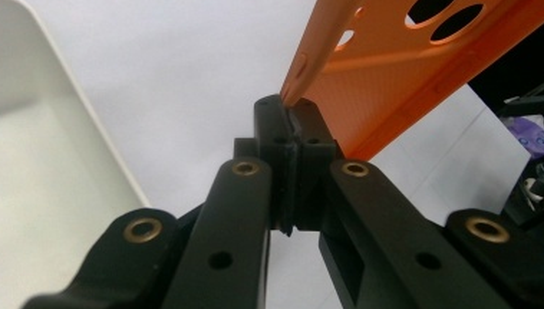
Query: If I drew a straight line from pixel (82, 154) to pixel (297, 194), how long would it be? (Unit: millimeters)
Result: About 203 mm.
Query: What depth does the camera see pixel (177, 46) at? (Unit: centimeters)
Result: About 31.0 cm.
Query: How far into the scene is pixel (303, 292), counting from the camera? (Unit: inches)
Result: About 10.6 in.
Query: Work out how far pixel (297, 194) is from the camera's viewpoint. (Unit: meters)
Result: About 0.092 m.
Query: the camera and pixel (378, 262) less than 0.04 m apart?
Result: No.
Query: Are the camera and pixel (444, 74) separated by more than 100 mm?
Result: Yes.
